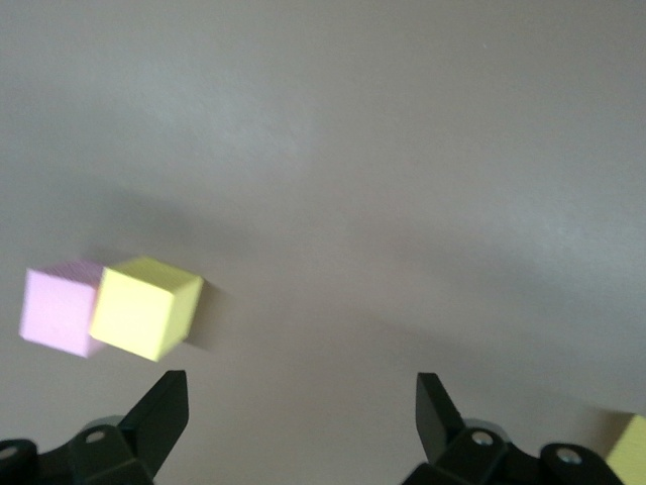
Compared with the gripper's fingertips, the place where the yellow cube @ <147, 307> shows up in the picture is higher.
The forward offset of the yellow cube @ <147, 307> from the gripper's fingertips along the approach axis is 15 cm.
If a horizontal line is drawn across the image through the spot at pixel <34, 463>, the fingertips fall above it.
